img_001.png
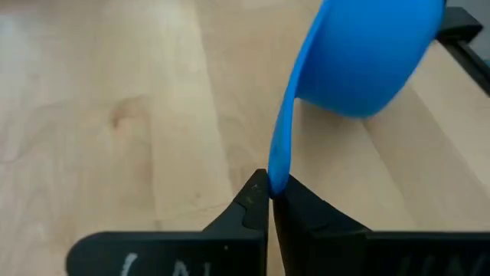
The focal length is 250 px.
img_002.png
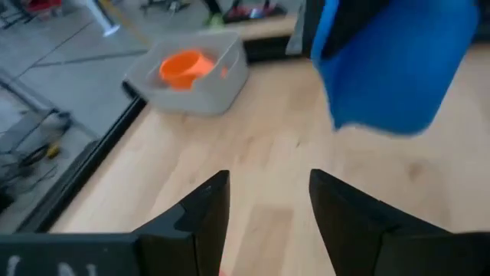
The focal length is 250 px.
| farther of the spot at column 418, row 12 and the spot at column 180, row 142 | The spot at column 180, row 142. |
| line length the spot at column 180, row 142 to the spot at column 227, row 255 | 20.3 cm. |
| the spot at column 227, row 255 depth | 25.9 cm. |
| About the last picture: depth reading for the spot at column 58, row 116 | 243.8 cm. |
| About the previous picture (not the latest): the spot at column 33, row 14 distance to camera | 24.8 cm. |
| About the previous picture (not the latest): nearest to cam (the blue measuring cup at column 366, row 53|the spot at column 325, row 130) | The blue measuring cup at column 366, row 53. |
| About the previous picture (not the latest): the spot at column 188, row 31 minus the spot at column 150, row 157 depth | 5.9 cm. |
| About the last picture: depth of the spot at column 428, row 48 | 10.2 cm. |
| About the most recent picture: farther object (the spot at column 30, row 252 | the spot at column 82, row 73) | The spot at column 82, row 73. |
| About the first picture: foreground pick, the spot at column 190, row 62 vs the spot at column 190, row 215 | The spot at column 190, row 215. |
